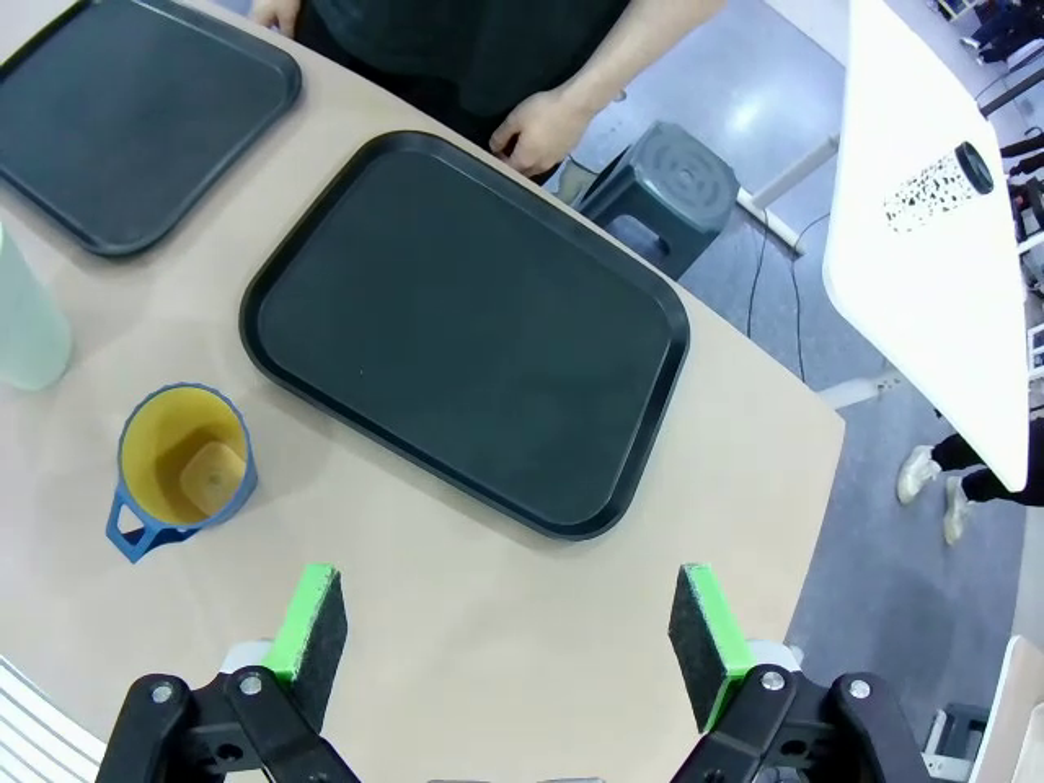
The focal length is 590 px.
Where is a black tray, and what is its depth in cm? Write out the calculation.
Location: (436, 305)
Opposite edges: (297, 226), (654, 430)
Apparent size = √((654 − 297)² + (430 − 226)²) = 411 px
Real size ≈ 34.6 cm
Distance = focal length × real size / apparent size = 590 × 34.6 / 411 = 49.7 cm
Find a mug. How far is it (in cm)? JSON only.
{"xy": [186, 468], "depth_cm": 37.2}
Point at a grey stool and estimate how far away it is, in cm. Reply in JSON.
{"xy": [664, 180], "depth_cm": 123.6}
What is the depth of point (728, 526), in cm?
52.1
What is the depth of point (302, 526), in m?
0.400
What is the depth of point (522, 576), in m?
0.446
